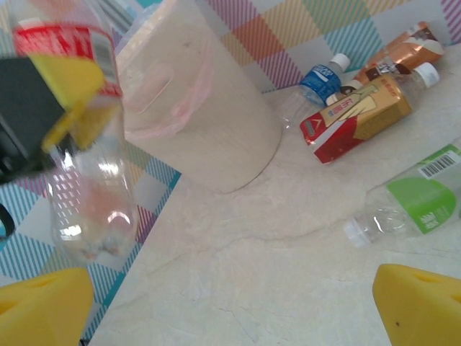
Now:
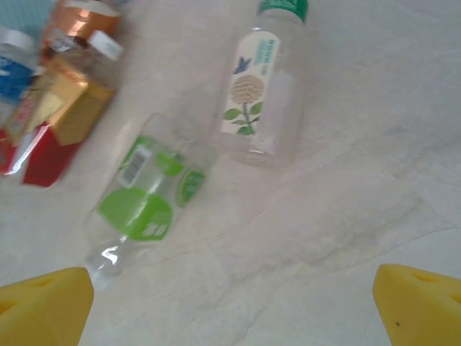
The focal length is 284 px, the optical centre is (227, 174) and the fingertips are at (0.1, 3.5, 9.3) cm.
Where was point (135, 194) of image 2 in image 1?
[432, 185]
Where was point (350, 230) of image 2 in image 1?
out of view
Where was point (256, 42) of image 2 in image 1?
out of view
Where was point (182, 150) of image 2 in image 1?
out of view
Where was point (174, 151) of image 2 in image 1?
out of view
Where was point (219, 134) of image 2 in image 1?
out of view
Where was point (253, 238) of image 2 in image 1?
out of view
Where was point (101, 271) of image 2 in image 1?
[364, 232]
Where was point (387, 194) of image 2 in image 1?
out of view
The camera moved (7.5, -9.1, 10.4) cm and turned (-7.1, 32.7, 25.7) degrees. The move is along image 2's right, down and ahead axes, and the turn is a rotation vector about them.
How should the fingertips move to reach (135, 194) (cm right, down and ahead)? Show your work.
Same point in image 1: (432, 185)
Lens distortion: small
With the camera's turn undone = (432, 185) rotated by (7.1, -32.7, -25.7) degrees = (229, 109)
Shift in x = 229 - 135 = 94 px
Pixels from centre = 229 - 227 = 2 px
Depth = (focal length * move right - pixels from centre * move ahead) / shift = (284 * 7.5 - 2 * 10.4) / 94 = (2130 - 20.8) / 94 = 2109.2 / 94 = 22.4 cm
Right of the camera = (x - centre x) * depth / focal length = (135 - 227) * 22.4 / 284 = -7.3 cm
Down from the camera = (y - centre y) * depth / focal length = (194 - 174) * 22.4 / 284 = 1.6 cm
Offset = (right, down, depth) - fingertips = (-7.3, 1.6, 22.4) - (0.1, 3.5, 9.3) = (-7.4, -1.9, 13.1) cm
Would the fingertips close on that exact spot? no
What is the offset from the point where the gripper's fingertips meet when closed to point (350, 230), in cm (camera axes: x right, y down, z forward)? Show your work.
Same point in image 1: out of view, so can't triangulate
Depth ~ 20.9 cm
Right of the camera = (x - centre x) * depth / focal length = (350 - 227) * 20.9 / 284 = 9.1 cm
Down from the camera = (y - centre y) * depth / focal length = (230 - 174) * 20.9 / 284 = 4.1 cm
Offset = (right, down, depth) - fingertips = (9.1, 4.1, 20.9) - (0.1, 3.5, 9.3) = (9.0, 0.6, 11.6) cm
Would the fingertips close on that exact spot? no
